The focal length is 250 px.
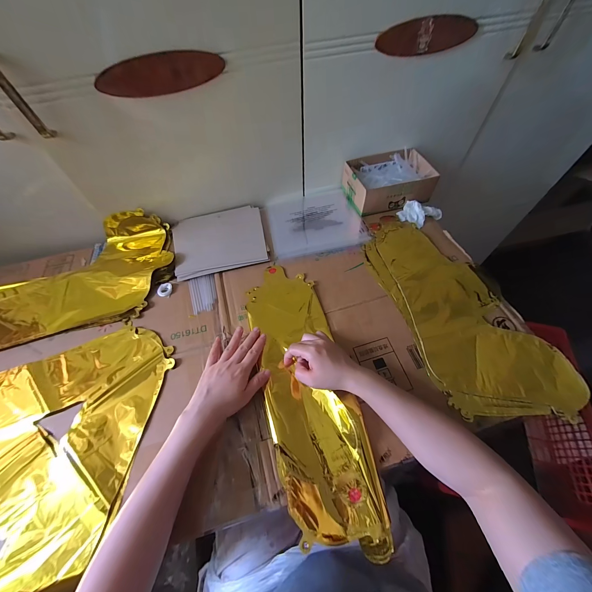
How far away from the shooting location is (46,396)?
0.405 metres

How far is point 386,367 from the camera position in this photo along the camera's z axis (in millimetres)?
422

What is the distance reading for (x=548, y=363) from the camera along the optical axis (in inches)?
16.71

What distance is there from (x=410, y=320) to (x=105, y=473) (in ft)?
1.719

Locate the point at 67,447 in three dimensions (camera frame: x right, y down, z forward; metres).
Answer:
(-0.334, 0.221, 0.372)

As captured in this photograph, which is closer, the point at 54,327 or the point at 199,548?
the point at 54,327

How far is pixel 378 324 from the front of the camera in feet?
1.503

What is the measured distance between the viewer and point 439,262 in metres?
0.520

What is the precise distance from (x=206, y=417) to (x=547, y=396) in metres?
0.522

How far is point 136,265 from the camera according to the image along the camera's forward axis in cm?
60.1

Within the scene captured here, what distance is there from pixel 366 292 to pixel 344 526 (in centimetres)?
35.5

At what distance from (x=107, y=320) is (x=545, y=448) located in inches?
46.43

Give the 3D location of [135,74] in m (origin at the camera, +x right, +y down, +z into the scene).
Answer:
(-0.249, -0.344, 0.395)

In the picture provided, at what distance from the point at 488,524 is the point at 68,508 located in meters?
0.525

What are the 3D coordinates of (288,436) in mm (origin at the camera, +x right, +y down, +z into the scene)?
(-11, 203, 369)

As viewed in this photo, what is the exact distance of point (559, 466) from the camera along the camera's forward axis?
0.682m

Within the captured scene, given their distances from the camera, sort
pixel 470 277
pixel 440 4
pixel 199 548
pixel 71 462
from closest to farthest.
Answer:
pixel 71 462 < pixel 470 277 < pixel 440 4 < pixel 199 548

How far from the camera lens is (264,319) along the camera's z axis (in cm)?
46.0

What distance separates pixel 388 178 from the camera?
57.5 cm

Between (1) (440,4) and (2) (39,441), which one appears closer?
(2) (39,441)

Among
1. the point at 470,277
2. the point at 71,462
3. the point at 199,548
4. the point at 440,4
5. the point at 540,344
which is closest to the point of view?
the point at 71,462

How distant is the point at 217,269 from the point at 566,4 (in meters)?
0.832
